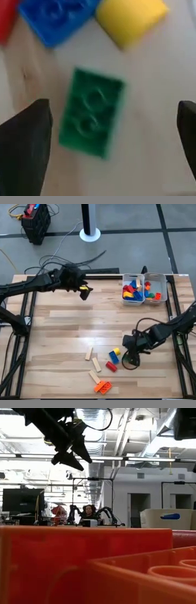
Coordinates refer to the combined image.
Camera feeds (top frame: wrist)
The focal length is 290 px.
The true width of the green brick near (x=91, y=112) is 3 centimeters.
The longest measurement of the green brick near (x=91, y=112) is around 5 centimeters.
